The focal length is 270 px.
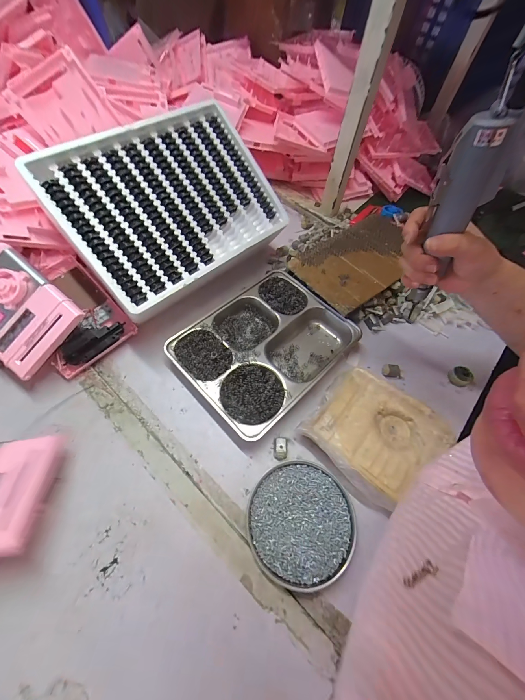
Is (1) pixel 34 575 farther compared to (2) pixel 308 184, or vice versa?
(2) pixel 308 184

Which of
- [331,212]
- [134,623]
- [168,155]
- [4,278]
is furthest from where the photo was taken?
[331,212]

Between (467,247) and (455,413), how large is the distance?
300 mm

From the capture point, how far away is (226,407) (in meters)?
0.401

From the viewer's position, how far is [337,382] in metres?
0.443

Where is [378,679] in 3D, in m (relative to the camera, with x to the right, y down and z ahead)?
(0.061, 0.174, 0.143)

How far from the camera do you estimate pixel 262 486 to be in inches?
14.38

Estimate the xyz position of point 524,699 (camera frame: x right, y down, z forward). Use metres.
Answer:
(0.116, 0.154, 0.119)

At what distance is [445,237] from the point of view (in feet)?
0.905

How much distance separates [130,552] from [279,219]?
0.577 meters

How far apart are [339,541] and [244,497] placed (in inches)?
5.09

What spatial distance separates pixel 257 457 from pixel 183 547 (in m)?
0.140

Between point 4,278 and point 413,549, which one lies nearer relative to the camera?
point 413,549

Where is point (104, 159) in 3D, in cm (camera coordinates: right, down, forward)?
(-24.2, -29.2, 41.4)

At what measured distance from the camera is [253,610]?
306mm

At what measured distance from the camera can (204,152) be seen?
0.483 m

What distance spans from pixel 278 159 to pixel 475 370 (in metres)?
0.674

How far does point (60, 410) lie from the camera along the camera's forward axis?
0.408 meters

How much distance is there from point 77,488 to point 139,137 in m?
0.536

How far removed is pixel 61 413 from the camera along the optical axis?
1.331 ft

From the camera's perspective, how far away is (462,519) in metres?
0.226

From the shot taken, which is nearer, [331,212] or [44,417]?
[44,417]

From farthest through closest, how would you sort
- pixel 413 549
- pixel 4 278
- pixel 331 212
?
pixel 331 212 > pixel 4 278 > pixel 413 549
